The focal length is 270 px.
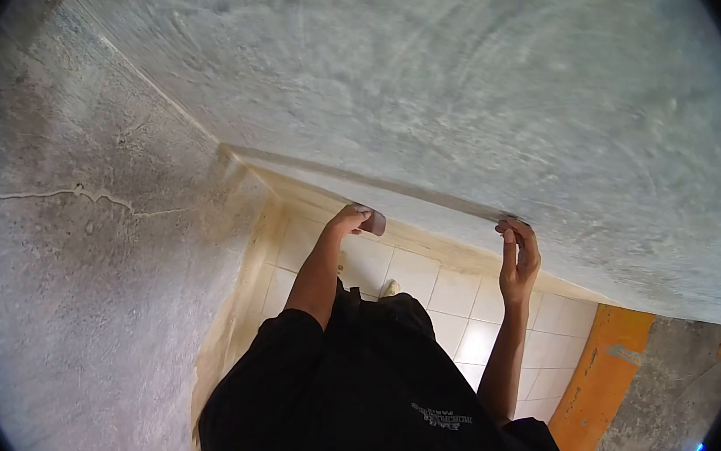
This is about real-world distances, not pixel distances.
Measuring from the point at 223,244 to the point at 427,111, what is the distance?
79.1 centimetres

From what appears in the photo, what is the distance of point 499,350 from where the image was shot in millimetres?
372

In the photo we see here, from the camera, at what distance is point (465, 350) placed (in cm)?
150.2

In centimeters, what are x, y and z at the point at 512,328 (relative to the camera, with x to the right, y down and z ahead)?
(24.3, 16.4, 35.4)

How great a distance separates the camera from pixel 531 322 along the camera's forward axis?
61.46 inches

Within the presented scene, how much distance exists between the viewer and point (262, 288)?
4.588ft

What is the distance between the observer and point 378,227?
72.2cm

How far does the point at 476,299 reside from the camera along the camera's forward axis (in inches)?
59.23

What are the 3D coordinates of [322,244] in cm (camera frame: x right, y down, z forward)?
(-8.0, 4.1, 56.2)

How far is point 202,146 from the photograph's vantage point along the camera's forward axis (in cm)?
46.3

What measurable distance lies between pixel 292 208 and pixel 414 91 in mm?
1321

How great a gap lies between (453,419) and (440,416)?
16 mm

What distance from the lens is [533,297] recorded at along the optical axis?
1477 mm

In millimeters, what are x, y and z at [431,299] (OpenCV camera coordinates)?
(428, 442, 1526)

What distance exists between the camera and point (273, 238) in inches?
53.69
